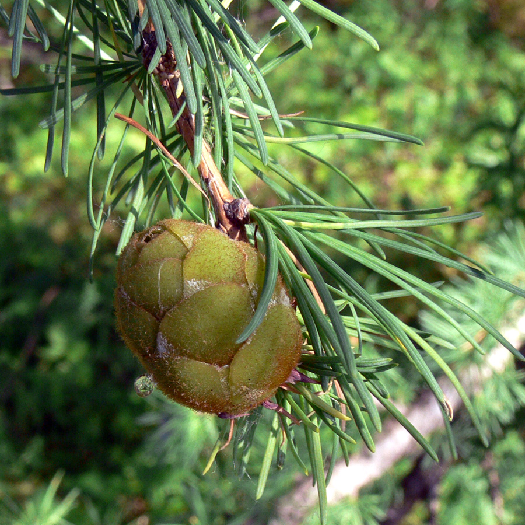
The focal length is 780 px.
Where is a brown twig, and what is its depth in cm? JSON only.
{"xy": [188, 135], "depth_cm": 10.9}
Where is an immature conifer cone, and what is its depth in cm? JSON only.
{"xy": [203, 317], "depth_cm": 9.0}
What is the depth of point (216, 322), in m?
0.090
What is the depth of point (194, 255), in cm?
9.2
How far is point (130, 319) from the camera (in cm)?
9.4
